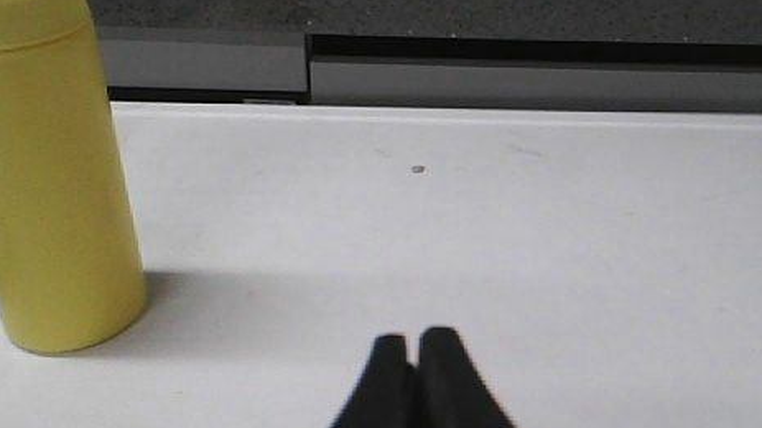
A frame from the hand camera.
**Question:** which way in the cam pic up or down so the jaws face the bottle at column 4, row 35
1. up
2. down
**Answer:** 1

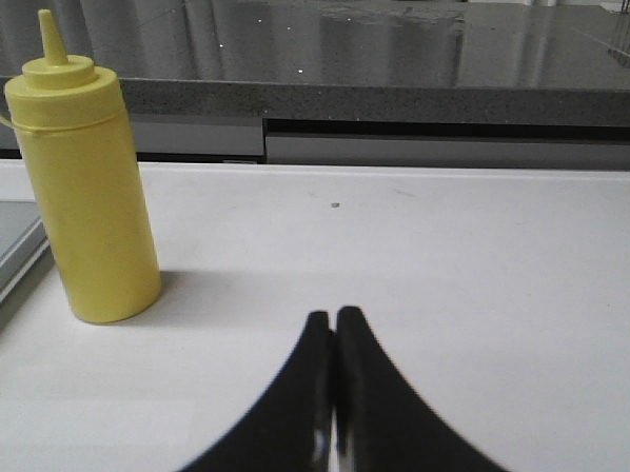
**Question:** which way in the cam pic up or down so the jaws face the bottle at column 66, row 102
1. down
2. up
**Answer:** 2

